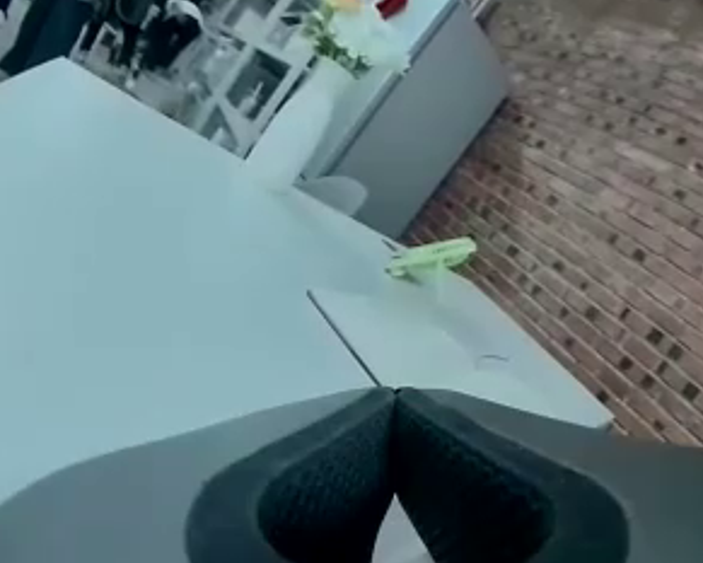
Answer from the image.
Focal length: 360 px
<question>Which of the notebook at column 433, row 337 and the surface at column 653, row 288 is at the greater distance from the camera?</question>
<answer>The surface at column 653, row 288 is the farther one.</answer>
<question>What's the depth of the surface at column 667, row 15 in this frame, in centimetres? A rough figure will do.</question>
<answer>I'd say 89 cm.</answer>
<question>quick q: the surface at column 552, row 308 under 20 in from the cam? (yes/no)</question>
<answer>No</answer>
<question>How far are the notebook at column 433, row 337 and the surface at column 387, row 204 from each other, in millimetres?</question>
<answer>Close to 966 mm.</answer>
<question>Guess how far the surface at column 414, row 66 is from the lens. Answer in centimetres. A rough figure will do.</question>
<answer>Somewhere near 105 cm.</answer>
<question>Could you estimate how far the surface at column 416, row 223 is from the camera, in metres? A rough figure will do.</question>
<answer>That's 1.59 m.</answer>
